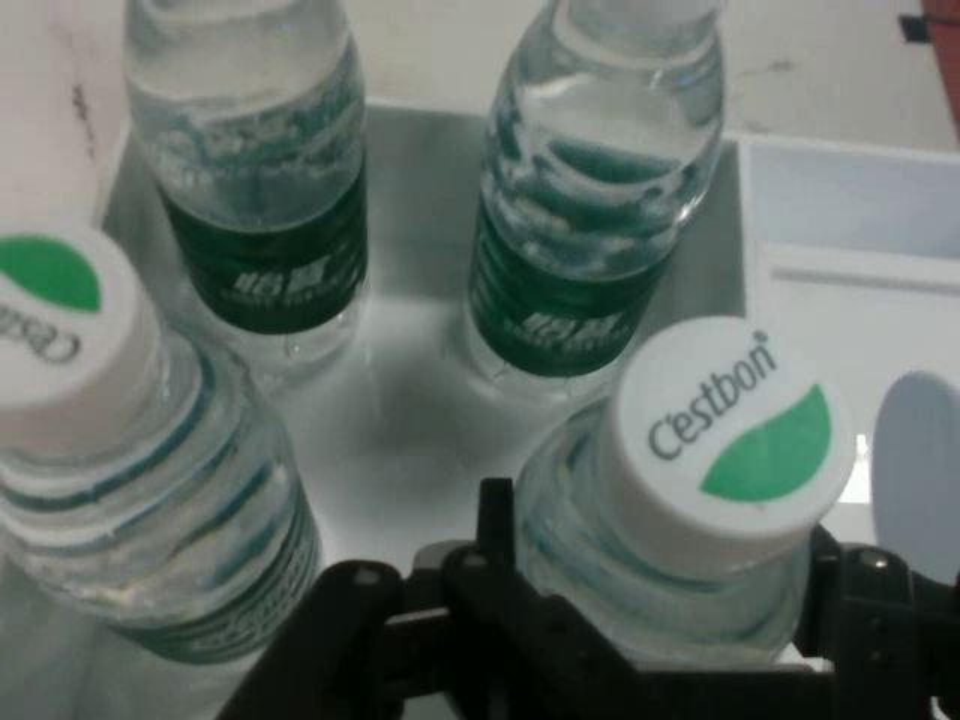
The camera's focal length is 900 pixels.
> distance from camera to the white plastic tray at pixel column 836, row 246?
0.350 m
